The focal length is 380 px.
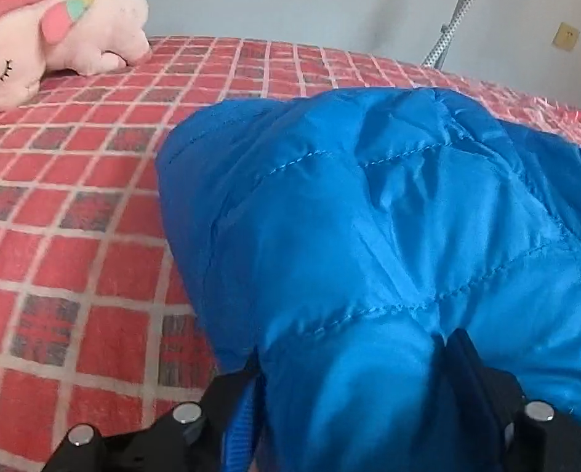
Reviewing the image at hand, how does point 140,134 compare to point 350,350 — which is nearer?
point 350,350

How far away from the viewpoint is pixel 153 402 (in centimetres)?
16.0

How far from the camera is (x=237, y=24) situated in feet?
3.12

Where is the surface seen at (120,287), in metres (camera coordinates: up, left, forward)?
(-0.029, 0.102, 0.206)

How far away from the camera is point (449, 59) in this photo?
992mm

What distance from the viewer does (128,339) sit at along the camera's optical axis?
183 mm

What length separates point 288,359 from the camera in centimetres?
10.1

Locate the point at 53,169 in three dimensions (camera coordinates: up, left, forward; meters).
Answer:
(0.058, 0.210, 0.279)

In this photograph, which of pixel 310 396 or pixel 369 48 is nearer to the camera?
pixel 310 396

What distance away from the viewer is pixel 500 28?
0.90 metres

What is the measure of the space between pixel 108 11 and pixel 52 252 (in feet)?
1.19

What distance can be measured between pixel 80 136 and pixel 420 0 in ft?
3.19

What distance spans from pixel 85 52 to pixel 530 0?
1.17 meters

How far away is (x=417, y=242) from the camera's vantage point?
13.7 cm

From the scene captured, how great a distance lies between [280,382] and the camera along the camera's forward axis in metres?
0.10

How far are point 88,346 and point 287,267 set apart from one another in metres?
0.13

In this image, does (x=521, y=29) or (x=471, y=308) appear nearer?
(x=471, y=308)
